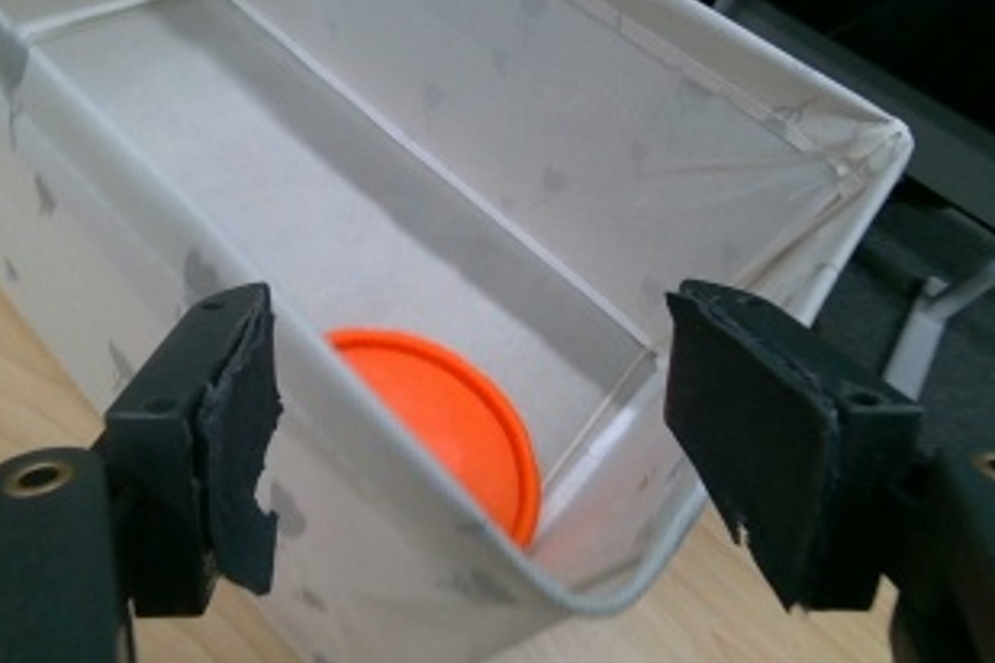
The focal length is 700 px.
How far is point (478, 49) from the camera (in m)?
0.428
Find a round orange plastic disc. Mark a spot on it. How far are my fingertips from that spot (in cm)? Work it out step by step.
Where the fingertips would meet: at (469, 320), depth: about 11.2 cm
Round orange plastic disc: at (442, 426), depth: about 35.1 cm
Forward = object depth - fingertip depth = 35.1 - 11.2 = 23.9 cm
Right of the fingertips: about 0.5 cm
Down from the fingertips: about 6.7 cm
Straight-line distance = sqrt(forward^2 + right^2 + down^2) = sqrt(23.9^2 + 0.5^2 + 6.7^2) = 24.8 cm
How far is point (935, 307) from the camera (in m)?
1.568
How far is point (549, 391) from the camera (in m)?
0.402
